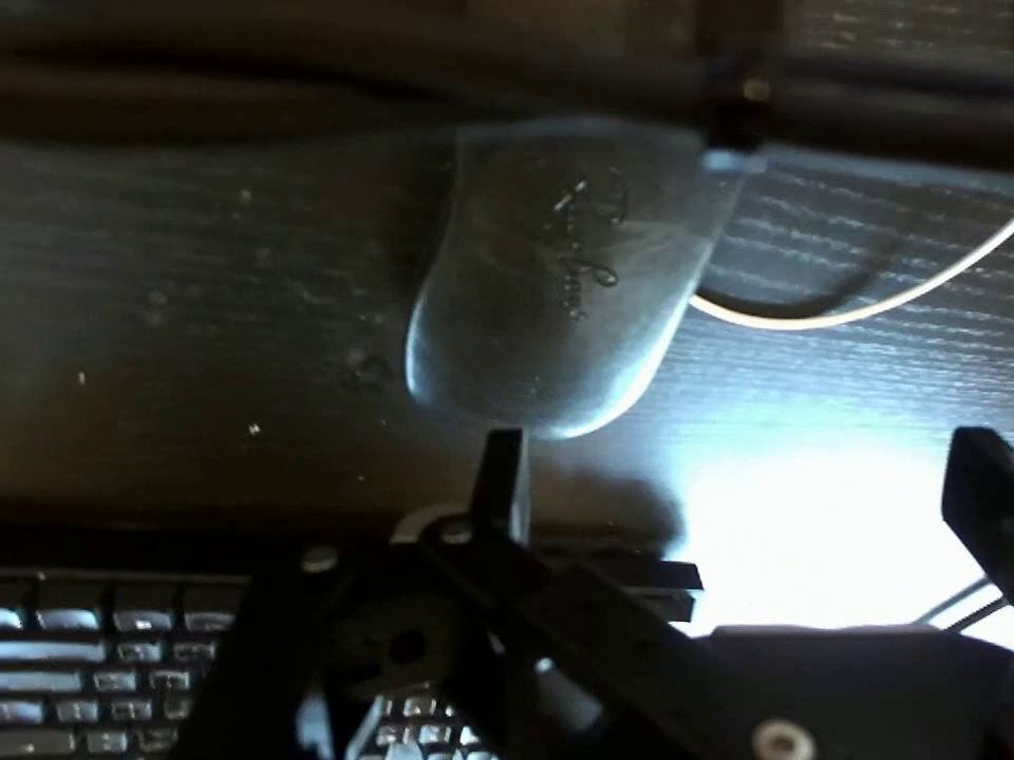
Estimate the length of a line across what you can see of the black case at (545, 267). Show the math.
Actual size ≈ 7.4 cm
Endpoints: (443, 236), (684, 309)
Size in pixels = √((684 - 443)² + (309 - 236)²) = 252 px
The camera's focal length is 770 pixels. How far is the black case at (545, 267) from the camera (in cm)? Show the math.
Distance = focal length · actual size / size in pixels = 770 · 7.4 / 252 = 22.6 cm
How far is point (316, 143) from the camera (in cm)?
20.5
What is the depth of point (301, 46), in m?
0.185
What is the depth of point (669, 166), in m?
0.202
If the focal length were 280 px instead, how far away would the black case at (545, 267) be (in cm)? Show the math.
Distance = focal length · actual size / size in pixels = 280 · 7.4 / 252 = 8.2 cm
